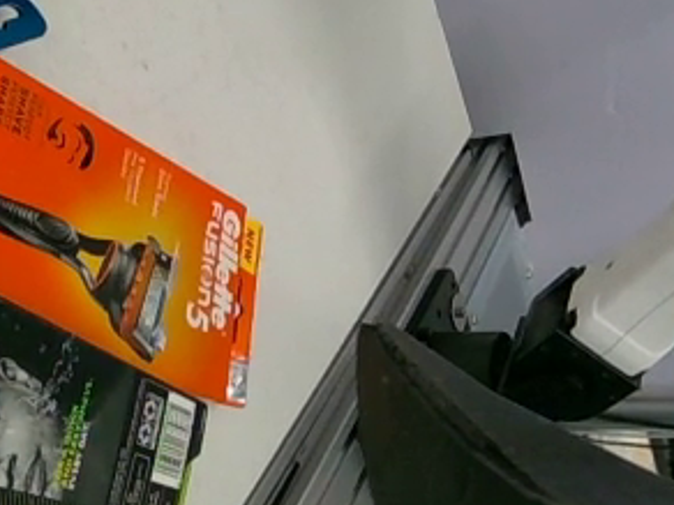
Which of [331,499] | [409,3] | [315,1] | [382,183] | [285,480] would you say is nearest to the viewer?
[285,480]

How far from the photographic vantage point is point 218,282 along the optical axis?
428 millimetres

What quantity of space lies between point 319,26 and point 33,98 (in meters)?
0.30

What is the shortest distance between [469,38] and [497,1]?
4.3 cm

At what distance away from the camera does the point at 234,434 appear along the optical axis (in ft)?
1.55

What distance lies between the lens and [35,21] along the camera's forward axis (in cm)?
33.1

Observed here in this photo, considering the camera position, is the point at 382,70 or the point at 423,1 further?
the point at 423,1

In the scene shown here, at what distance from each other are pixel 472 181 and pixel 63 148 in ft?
1.80

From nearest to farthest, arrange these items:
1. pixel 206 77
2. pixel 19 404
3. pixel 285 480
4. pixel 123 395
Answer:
pixel 19 404 < pixel 123 395 < pixel 206 77 < pixel 285 480

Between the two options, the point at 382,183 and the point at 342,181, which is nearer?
the point at 342,181

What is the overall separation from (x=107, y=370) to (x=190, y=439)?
0.220 feet

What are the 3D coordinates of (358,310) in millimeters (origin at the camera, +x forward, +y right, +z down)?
(616, 13, 38)

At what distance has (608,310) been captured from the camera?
56.1 cm

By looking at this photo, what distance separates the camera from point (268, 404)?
0.51 metres

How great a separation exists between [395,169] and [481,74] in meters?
0.24

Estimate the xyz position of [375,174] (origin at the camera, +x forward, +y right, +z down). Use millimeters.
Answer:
(658, 25, -56)

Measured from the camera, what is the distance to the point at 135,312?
1.220 ft

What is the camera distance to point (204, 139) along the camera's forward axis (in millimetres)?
471

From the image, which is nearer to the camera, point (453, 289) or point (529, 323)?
point (529, 323)

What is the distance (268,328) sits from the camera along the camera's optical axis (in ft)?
1.68

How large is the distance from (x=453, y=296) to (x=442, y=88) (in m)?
0.18

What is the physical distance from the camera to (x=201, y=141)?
46.9cm

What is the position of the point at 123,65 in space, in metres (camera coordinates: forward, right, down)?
(0.416, -0.100, -0.088)
